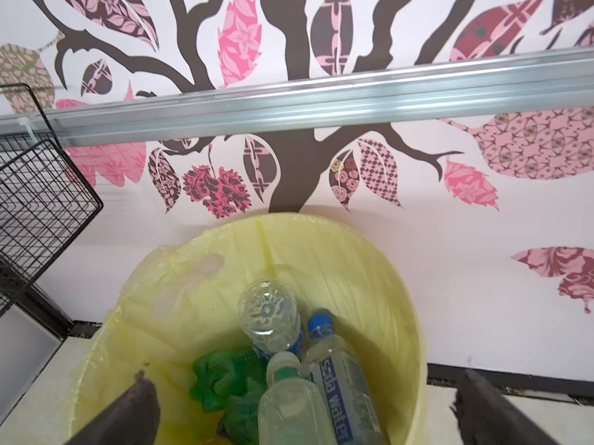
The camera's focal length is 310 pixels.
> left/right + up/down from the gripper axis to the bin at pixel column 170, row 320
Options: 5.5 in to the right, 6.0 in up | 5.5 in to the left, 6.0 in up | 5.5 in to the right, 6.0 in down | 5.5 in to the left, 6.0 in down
5.5 in to the left, 6.0 in down
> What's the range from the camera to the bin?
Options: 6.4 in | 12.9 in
12.9 in
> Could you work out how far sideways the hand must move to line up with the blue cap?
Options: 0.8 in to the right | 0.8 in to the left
0.8 in to the right
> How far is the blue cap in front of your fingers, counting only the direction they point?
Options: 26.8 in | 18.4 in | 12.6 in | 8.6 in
8.6 in
